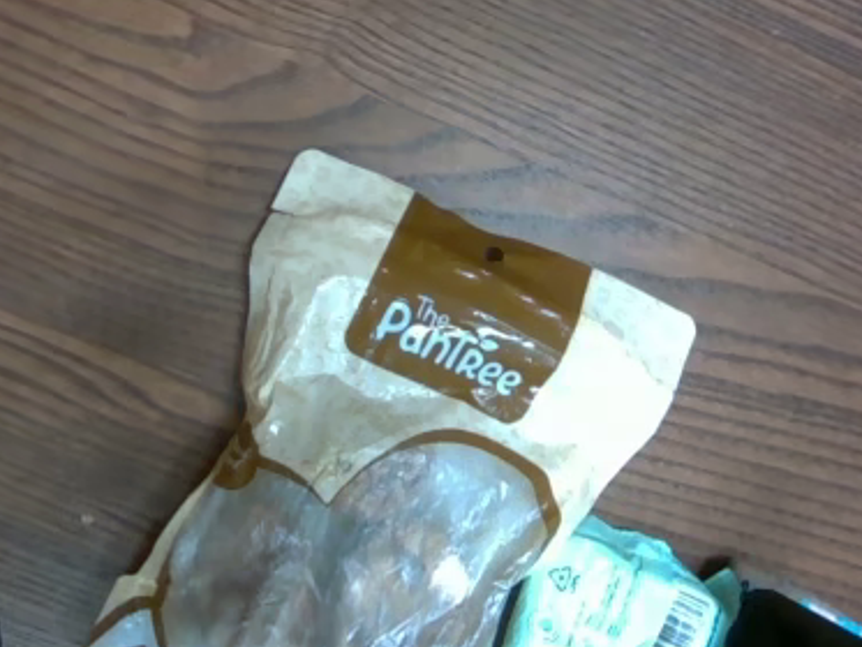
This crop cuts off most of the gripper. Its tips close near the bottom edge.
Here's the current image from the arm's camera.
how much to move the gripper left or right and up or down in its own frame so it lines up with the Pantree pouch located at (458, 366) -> Move 3.6 cm to the right and 4.0 cm down.
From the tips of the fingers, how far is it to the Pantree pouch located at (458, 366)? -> My estimate: 16.3 cm.
